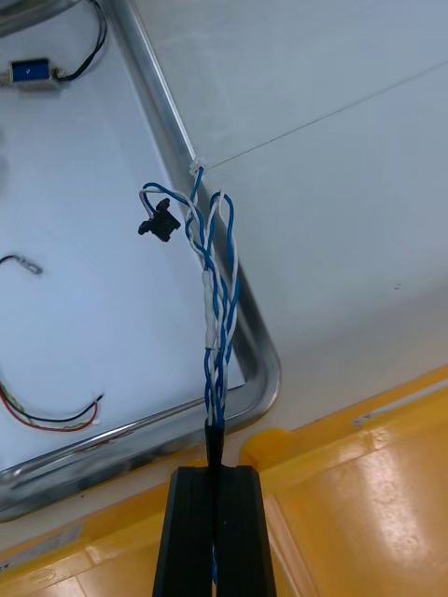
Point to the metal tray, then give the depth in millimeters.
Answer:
[165,107], 270 millimeters

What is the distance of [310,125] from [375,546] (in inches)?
13.47

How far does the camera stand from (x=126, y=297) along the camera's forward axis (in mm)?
281

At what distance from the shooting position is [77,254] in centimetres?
27.7

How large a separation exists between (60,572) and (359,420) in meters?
0.215

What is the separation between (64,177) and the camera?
272mm

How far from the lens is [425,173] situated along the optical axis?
0.915 feet

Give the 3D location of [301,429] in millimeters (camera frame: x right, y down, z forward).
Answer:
(66, 102, 286)

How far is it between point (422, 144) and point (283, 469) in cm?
25.6

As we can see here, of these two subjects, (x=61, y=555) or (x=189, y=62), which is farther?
(x=189, y=62)

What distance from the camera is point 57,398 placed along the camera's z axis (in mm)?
286

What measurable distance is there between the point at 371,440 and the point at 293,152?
0.679 feet

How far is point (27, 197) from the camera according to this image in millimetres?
272

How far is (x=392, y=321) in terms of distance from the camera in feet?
0.947

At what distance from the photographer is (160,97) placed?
269mm

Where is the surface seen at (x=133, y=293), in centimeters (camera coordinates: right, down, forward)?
(-6.3, -0.4, 28.0)

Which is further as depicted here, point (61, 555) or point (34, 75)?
point (34, 75)
